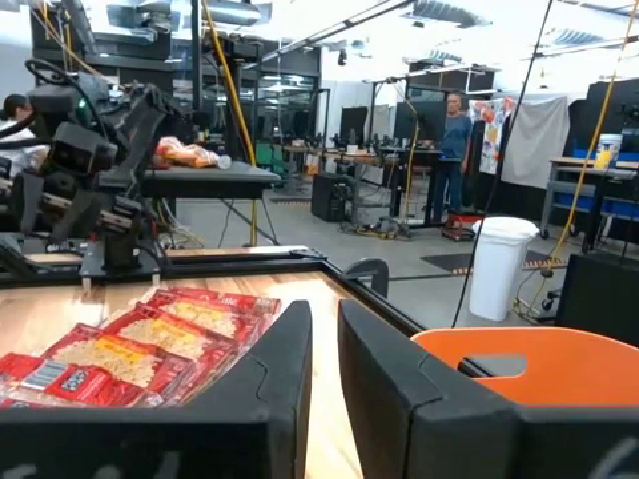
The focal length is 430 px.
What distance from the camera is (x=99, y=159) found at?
488 millimetres

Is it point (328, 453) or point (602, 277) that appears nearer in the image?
point (328, 453)

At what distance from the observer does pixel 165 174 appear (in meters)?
1.019

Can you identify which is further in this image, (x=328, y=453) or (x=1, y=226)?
(x=1, y=226)

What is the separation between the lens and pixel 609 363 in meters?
0.343

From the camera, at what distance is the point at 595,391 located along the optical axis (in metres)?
0.346

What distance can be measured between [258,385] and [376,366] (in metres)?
0.022

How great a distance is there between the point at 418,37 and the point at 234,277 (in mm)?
5345

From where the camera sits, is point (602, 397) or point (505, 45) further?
point (505, 45)

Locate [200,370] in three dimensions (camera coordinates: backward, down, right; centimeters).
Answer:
(-41.5, 12.9, -11.7)

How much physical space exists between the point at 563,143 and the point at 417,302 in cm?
283.6

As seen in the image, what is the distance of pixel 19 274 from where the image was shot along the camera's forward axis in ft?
2.077

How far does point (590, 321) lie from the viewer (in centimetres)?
220.2

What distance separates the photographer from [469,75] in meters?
5.187

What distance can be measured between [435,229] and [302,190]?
1.861 meters

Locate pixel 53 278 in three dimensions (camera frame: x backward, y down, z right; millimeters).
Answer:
(-648, 62, -420)

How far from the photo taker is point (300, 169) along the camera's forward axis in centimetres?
583.4

